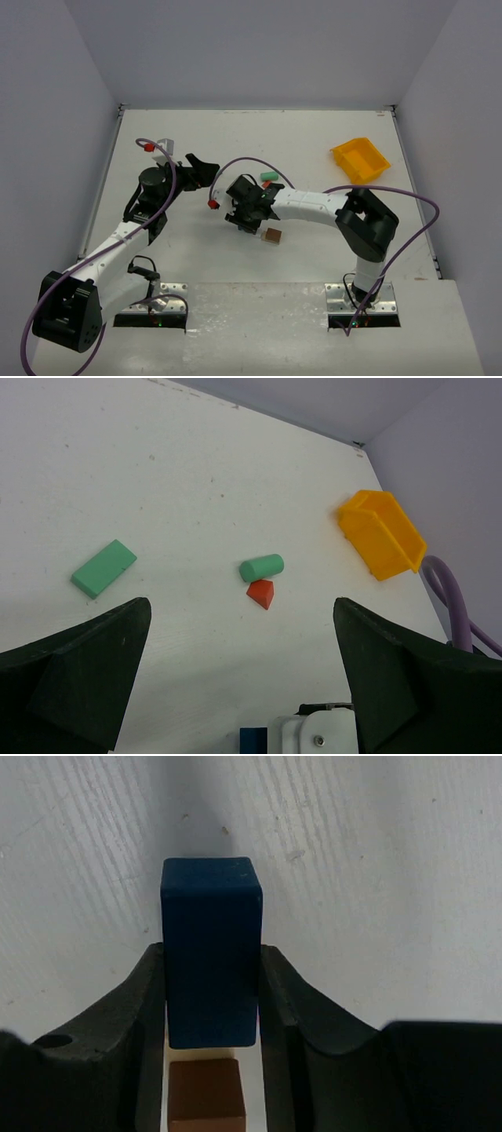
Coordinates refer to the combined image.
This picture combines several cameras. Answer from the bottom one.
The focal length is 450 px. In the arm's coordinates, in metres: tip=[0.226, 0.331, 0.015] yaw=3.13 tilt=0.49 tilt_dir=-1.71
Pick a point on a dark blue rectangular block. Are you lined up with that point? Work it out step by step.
Dark blue rectangular block: at (211, 945)
Going straight down, the gripper lands at: (217, 939)
Offset right in the picture ≈ -0.002 m
Offset up in the picture ≈ 0.007 m
Picture right, in the arm's axes = (cos(yaw), sin(yaw)) = (cos(3.13), sin(3.13)) = (-1.000, 0.012)
Picture up, in the arm's axes = (-sin(yaw), cos(yaw)) = (-0.012, -1.000)
Move = offset right × picture right + offset up × picture up = -0.002 × (-1.000, 0.012) + 0.007 × (-0.012, -1.000) = (0.002, -0.007) m
Target = tip + move = (0.226, 0.331) + (0.002, -0.007) = (0.228, 0.324) m
Length of the move = √(0.002² + (-0.007)²) = 0.007 m
Lined up (within 0.02 m)? 0.007 < 0.02, so yes
